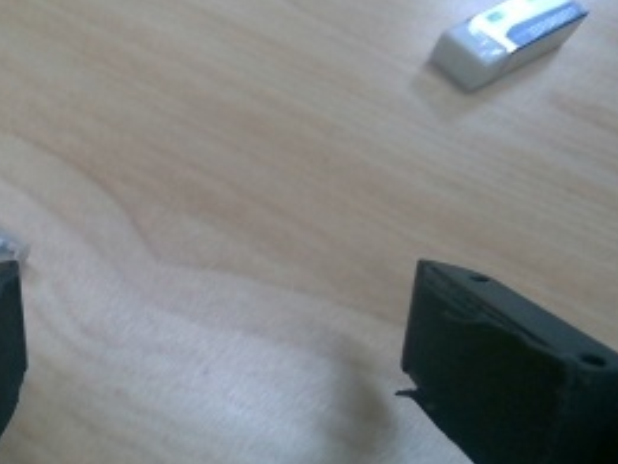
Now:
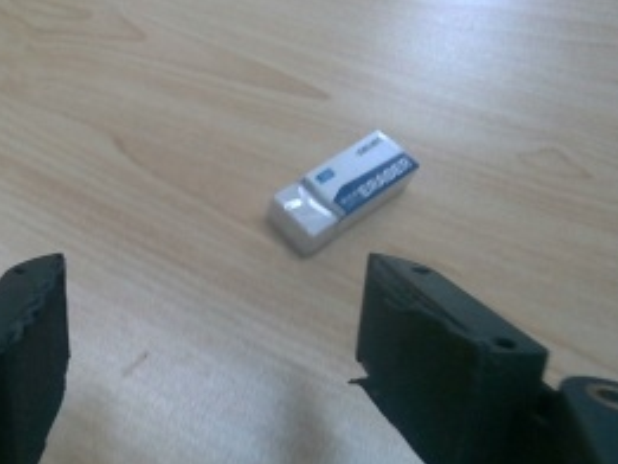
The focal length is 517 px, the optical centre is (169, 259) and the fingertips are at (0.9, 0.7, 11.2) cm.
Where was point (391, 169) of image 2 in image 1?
[560, 15]
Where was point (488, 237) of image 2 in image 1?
out of view
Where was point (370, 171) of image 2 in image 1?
[539, 16]
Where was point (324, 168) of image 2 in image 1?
[493, 10]
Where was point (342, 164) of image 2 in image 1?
[511, 8]
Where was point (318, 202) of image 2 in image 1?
[489, 37]
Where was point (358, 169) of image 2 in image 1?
[527, 13]
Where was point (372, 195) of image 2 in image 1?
[542, 35]
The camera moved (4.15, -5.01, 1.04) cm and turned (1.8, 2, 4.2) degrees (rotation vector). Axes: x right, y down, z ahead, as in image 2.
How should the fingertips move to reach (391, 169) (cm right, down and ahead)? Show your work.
Same point in image 1: (560, 15)
Lens distortion: small
With the camera's turn undone = (560, 15) rotated by (-1.8, -2, -4.2) degrees = (510, 14)
Shift in y = 14 − 169 = -155 px
Pixels from centre = 14 − 259 = -245 px
Depth = (focal length × move down − pixels from centre × move ahead) ÷ shift = (517 × (-5.01) − (-245) × 1.04) ÷ (-155) = (-2590.17 − (-254.8)) ÷ (-155) = -2335.37 ÷ (-155) = 15.1 cm
Right of the camera = (x − centre x) × depth ÷ focal length = (391 − 169) × 15.1 ÷ 517 = 6.5 cm
Down from the camera = (y − centre y) × depth ÷ focal length = (169 − 259) × 15.1 ÷ 517 = -2.6 cm
From the fingertips = (right, down, depth) − fingertips = (6.5, -2.6, 15.1) − (0.9, 0.7, 11.2) = (5.6, -3.3, 3.9) cm
If I closed now, would that point be between the fingertips? no
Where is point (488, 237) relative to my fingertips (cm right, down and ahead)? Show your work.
Same point in image 1: out of view, so can't triangulate
Estimated depth ≈ 15.0 cm
Right of the camera = (x − centre x) × depth ÷ focal length = (488 − 169) × 15.0 ÷ 517 = 9.3 cm
Down from the camera = (y − centre y) × depth ÷ focal length = (237 − 259) × 15.0 ÷ 517 = -0.6 cm
From the fingertips = (right, down, depth) − fingertips = (9.3, -0.6, 15.0) − (0.9, 0.7, 11.2) = (8.4, -1.3, 3.8) cm
If I closed now, would that point be between the fingertips? no
